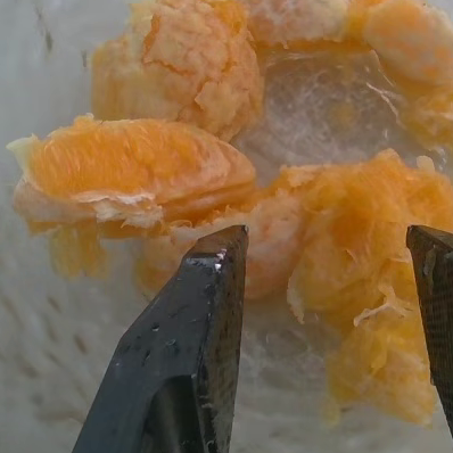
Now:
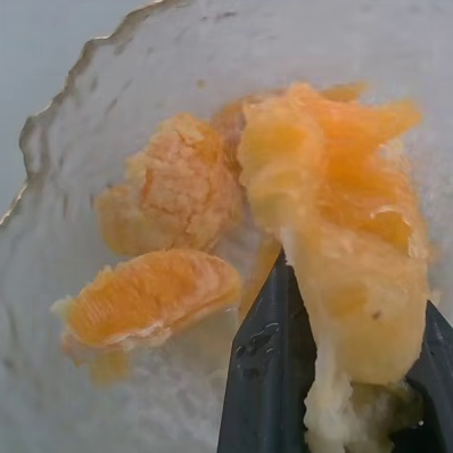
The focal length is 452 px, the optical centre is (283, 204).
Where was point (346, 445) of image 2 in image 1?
moved
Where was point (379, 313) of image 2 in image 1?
moved
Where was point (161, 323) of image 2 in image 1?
[151, 196]
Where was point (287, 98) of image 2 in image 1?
moved
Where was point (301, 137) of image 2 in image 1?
moved
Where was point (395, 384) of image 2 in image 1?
moved
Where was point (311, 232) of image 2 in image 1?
moved
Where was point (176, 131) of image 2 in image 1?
out of view
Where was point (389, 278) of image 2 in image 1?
moved
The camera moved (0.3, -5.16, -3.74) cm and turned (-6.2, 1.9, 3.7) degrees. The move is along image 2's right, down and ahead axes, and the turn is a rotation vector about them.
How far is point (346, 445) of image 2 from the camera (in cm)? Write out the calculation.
Same point in image 1: it moved, so can't triangulate
Depth by eye: about 5.9 cm
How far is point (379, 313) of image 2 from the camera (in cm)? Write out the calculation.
Same point in image 1: it moved, so can't triangulate
Depth by eye: about 6.1 cm
